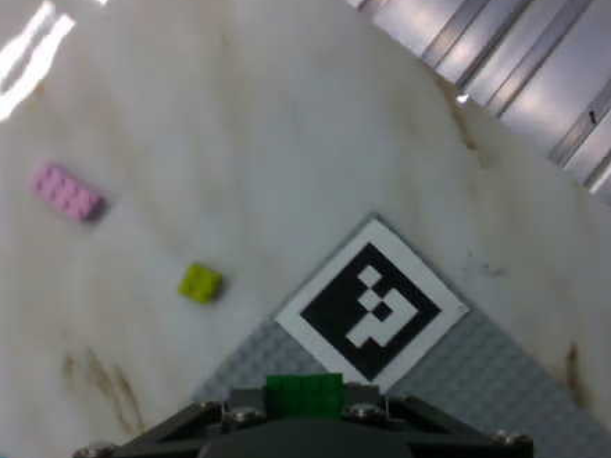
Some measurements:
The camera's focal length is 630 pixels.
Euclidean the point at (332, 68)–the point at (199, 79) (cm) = 6.6
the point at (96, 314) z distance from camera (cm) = 31.5
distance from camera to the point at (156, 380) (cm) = 31.6
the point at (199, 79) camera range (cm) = 30.9
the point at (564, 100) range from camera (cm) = 30.7
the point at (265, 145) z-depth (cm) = 31.0
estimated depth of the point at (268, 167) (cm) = 31.0
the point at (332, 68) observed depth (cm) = 30.8
